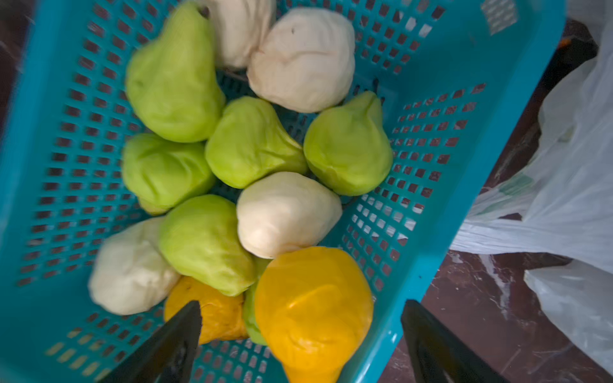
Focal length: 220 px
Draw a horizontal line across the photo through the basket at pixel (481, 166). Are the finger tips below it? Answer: yes
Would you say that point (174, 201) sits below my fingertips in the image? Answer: no
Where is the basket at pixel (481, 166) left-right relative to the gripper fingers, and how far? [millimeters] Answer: right by 92 millimeters
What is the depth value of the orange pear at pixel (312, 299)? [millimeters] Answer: approx. 107 millimeters
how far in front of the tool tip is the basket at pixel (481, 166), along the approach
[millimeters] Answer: approx. 43 millimeters
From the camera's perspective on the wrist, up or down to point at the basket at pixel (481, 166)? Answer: up
